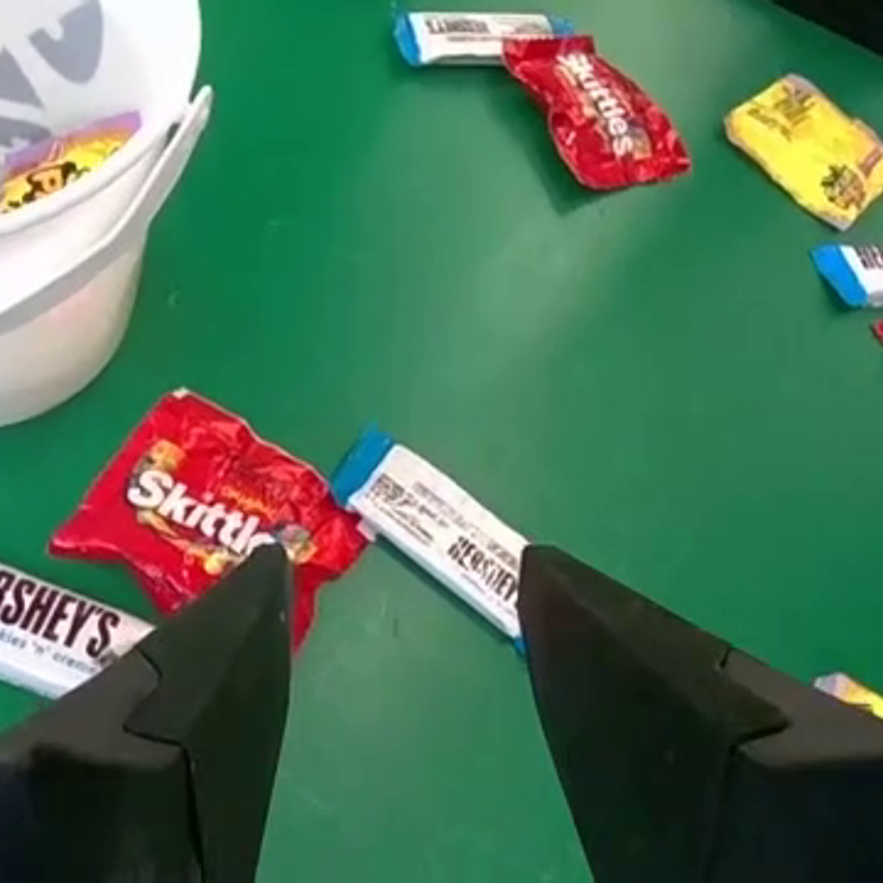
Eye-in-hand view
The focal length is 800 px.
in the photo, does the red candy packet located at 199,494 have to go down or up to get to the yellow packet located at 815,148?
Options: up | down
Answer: up
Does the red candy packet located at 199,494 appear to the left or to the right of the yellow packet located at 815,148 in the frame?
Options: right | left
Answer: left
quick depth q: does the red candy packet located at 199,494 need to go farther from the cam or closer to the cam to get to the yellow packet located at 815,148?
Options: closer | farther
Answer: farther
